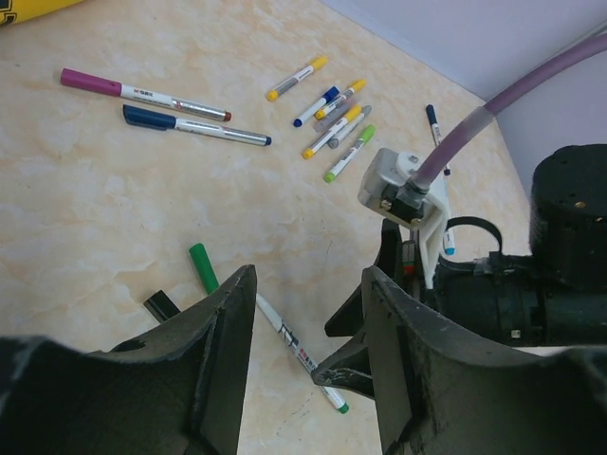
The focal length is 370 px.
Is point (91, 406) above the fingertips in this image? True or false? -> False.
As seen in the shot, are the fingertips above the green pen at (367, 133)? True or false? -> False.
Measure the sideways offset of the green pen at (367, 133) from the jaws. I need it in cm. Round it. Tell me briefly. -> Looks like 7cm right.
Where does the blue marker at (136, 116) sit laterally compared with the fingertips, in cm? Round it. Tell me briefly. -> Best guess: 14cm left.
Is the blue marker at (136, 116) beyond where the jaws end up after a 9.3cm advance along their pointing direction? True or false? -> true
